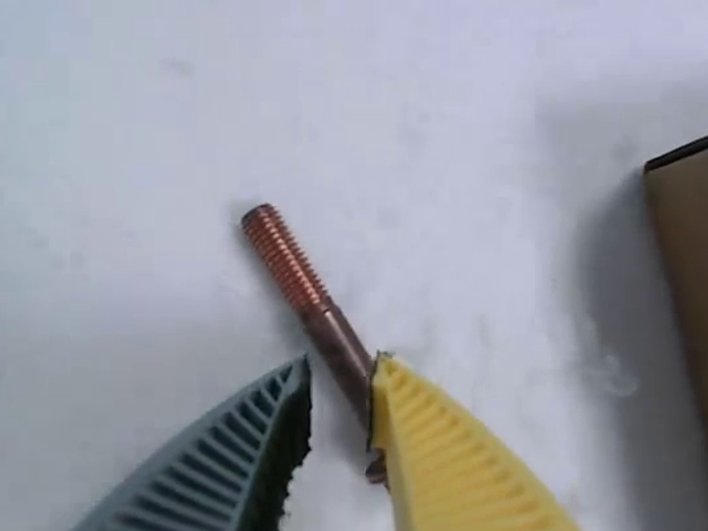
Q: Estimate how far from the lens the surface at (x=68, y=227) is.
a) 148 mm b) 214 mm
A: a
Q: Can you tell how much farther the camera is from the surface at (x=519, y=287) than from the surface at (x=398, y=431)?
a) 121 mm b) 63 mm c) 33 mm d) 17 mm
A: b
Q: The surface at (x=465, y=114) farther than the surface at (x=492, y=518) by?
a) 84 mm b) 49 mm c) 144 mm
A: a
